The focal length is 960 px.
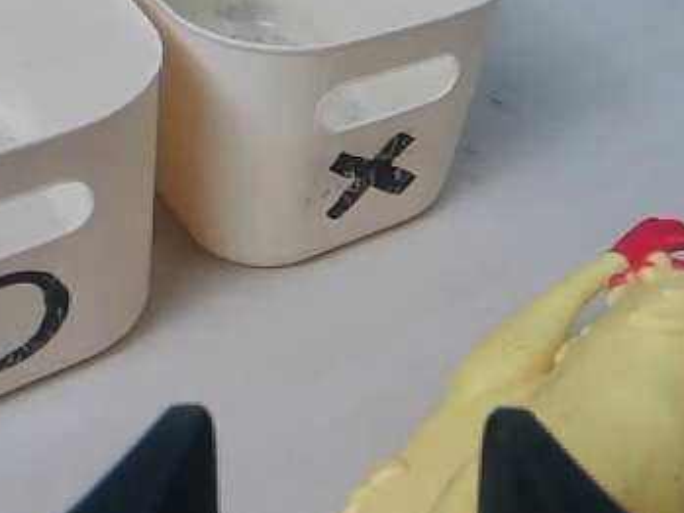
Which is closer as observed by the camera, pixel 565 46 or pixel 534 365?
pixel 534 365

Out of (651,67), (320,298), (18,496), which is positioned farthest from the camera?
(651,67)

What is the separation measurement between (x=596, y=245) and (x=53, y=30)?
0.316m

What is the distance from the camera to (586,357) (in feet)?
0.967

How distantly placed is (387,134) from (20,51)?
221 mm

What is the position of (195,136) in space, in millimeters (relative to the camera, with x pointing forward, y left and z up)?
(448, 69, 56)

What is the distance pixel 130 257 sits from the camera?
0.416m

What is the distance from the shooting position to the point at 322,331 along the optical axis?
18.76 inches

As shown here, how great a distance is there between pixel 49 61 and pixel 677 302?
35.8cm

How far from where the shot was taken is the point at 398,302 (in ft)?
1.627

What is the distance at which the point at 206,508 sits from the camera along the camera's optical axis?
0.365 ft

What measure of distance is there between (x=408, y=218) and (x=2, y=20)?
25.0 cm

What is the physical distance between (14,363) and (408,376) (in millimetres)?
177

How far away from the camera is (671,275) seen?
31.2 cm

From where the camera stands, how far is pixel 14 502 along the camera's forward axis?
394 millimetres

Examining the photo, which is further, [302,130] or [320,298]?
[320,298]

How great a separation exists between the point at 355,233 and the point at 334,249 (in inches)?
0.59

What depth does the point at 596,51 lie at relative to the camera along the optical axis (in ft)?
2.285

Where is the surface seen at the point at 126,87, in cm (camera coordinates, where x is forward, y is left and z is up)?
(42.5, 9.5, 7.5)

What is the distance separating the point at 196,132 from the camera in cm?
44.5

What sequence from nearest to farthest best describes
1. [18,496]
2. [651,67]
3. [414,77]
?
[18,496]
[414,77]
[651,67]

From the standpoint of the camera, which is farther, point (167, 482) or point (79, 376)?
point (79, 376)

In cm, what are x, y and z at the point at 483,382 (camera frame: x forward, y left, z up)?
(37.2, -5.4, -4.8)
